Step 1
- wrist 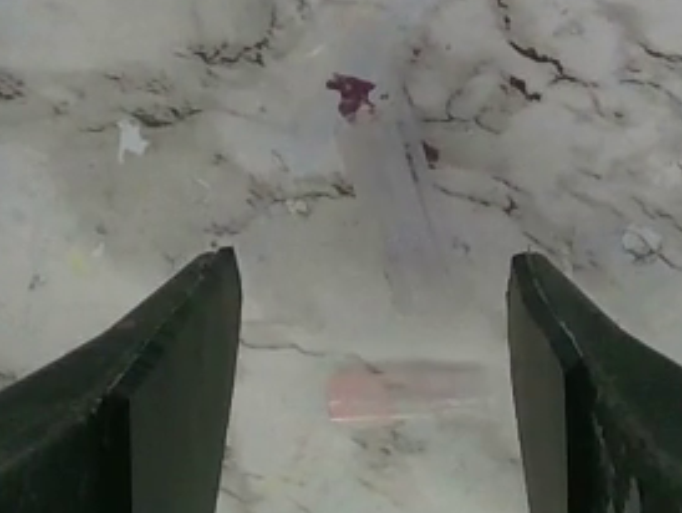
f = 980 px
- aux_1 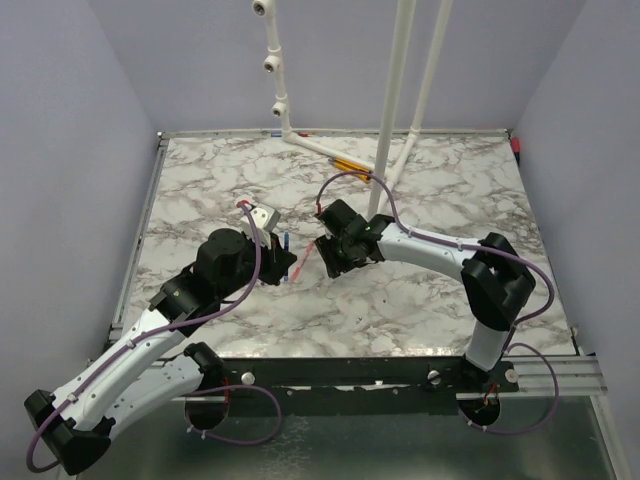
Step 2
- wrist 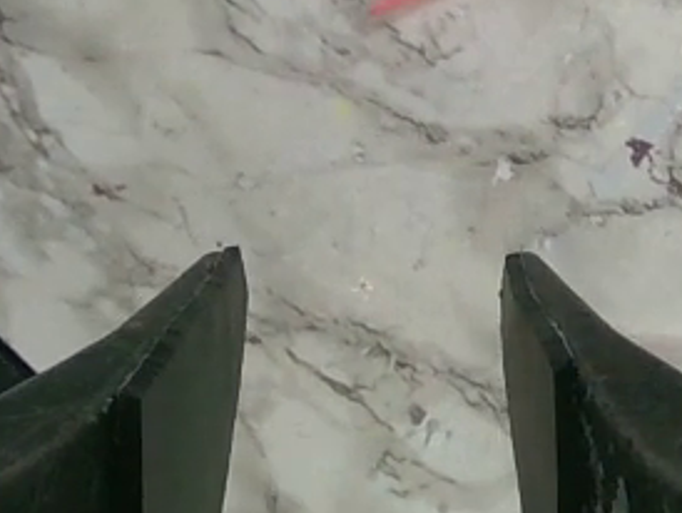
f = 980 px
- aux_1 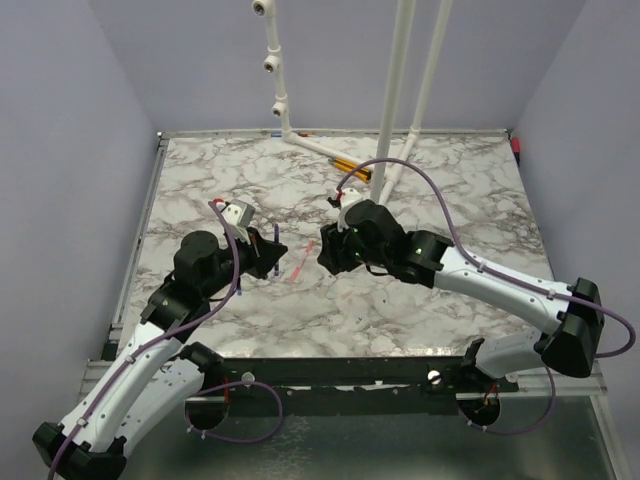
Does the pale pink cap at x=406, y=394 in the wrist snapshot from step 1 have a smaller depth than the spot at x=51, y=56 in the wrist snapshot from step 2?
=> Yes.
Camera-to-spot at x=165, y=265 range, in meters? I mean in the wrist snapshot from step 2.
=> 0.376
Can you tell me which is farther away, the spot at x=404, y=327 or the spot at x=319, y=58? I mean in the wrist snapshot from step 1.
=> spot at x=404, y=327
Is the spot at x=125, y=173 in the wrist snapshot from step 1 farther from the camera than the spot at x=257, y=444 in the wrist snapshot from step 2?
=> No.
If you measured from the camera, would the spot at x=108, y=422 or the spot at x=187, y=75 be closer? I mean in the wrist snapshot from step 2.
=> spot at x=108, y=422
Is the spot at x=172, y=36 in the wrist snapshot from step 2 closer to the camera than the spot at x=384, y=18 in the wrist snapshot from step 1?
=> No.
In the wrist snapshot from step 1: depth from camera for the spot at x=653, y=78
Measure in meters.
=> 0.168
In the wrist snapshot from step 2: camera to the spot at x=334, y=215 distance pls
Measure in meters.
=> 0.352
